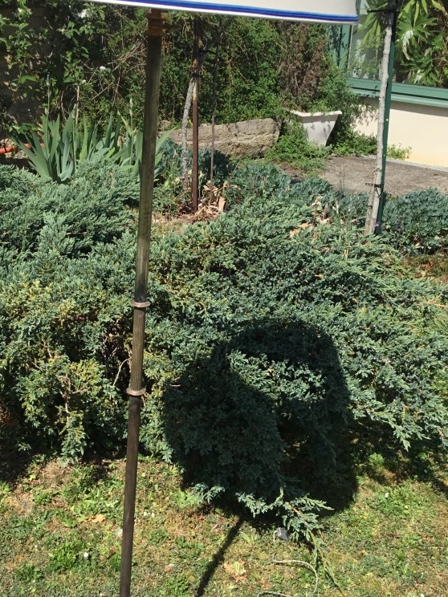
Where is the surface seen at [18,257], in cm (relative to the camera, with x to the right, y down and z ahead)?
(-94, -19, 376)

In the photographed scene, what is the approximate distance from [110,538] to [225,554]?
1.47 ft

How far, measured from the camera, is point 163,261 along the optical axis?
362 cm

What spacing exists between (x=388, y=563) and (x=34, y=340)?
1.60 metres

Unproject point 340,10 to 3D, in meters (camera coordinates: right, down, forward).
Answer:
(0.22, -0.55, 1.64)

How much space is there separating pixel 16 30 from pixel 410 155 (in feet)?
15.5

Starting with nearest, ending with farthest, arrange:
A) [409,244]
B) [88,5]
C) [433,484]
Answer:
[433,484] < [409,244] < [88,5]

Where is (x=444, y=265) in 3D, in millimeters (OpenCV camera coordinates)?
(1532, -227, 5866)

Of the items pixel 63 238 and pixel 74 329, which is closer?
pixel 74 329

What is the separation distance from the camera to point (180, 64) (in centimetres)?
839

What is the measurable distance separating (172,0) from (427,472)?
2.84 m

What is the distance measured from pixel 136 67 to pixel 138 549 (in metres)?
6.26

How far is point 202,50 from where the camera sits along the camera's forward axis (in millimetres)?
5969

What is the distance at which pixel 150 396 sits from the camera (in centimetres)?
332

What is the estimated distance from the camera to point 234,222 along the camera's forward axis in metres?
3.73

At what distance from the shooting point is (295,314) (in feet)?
11.0

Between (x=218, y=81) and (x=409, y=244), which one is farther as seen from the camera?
(x=218, y=81)

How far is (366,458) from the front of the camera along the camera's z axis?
3.78 m

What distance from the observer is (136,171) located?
18.4 feet

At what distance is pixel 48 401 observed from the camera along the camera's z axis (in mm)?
3161

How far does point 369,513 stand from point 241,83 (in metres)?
6.52

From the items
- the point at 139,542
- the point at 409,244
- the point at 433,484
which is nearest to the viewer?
the point at 139,542

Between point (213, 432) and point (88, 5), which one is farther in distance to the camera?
point (88, 5)
